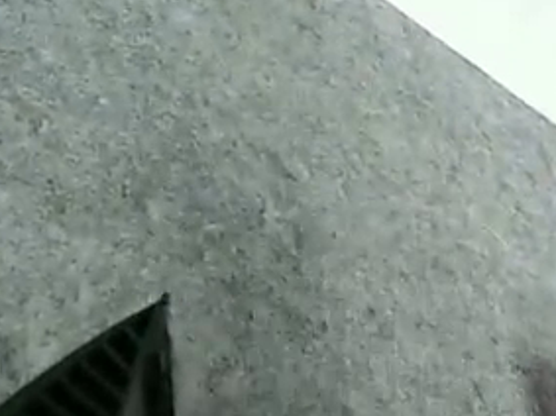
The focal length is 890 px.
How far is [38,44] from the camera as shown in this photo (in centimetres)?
27.1

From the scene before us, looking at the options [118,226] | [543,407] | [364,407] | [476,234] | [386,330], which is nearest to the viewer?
[118,226]

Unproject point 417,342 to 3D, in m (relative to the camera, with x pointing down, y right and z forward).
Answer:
(0.047, 0.049, 0.314)

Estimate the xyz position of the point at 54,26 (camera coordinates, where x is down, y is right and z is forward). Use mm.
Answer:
(-58, -72, 281)

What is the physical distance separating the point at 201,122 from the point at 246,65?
0.05 metres

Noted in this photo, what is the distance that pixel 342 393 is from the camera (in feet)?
0.90

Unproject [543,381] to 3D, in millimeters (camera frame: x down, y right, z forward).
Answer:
(68, 103, 354)

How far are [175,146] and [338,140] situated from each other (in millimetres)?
88

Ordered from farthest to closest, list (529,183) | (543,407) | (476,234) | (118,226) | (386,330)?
(529,183), (476,234), (543,407), (386,330), (118,226)

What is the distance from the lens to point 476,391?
0.32 m

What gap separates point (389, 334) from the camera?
1.008 feet

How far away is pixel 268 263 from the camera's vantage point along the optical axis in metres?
0.28

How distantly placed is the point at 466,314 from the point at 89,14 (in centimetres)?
18.0

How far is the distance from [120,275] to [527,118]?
0.31 meters

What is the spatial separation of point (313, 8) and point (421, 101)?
2.65 inches

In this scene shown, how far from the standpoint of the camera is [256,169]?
30.8cm

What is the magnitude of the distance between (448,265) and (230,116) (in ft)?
0.36

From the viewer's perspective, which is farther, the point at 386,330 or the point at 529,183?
the point at 529,183

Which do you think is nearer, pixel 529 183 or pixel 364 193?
pixel 364 193

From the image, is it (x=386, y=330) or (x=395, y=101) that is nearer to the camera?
(x=386, y=330)

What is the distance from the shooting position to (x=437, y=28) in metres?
0.47

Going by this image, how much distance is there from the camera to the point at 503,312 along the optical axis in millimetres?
364

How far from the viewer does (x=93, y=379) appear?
0.11 metres
